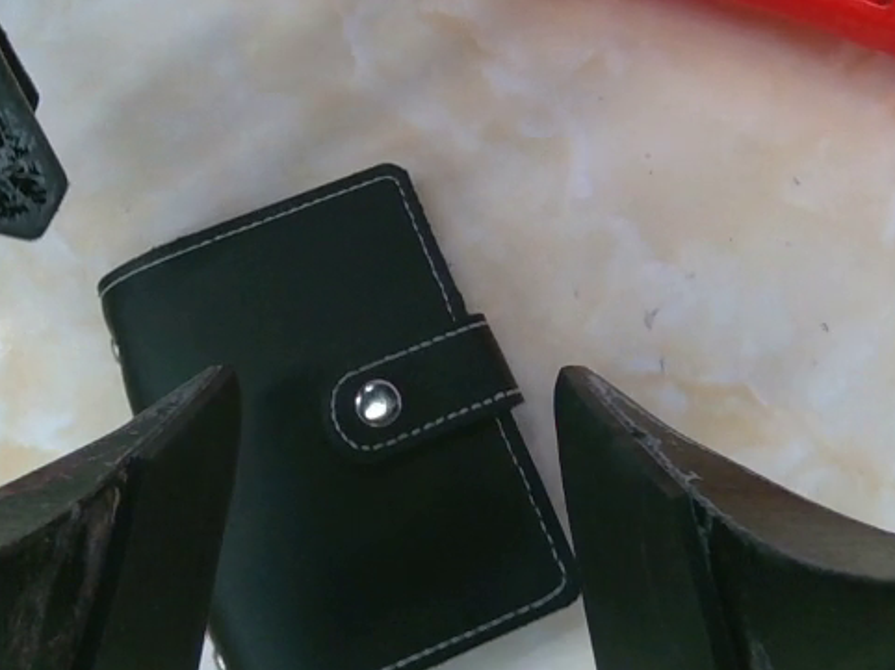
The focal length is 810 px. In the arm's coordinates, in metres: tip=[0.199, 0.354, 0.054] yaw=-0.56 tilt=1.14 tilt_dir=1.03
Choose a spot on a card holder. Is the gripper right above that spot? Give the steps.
Card holder: pixel (392, 550)
Spot straight below the gripper: (402, 400)
Error right in the picture ≈ -0.003 m
Error up in the picture ≈ -0.030 m
Picture right, in the arm's axes = (cos(yaw), sin(yaw)) = (cos(-0.56), sin(-0.56)) = (0.847, -0.531)
Picture up, in the arm's axes = (-sin(yaw), cos(yaw)) = (0.531, 0.847)
Move = error right × picture right + error up × picture up = -0.003 × (0.847, -0.531) + (-0.030) × (0.531, 0.847) = (-0.018, -0.024) m
Target = tip + move = (0.199, 0.354) + (-0.018, -0.024) = (0.181, 0.330) m
Length of the move = √((-0.018)² + (-0.024)²) = 0.030 m
Lined up (within 0.02 m)? 0.030 ≥ 0.02, so no
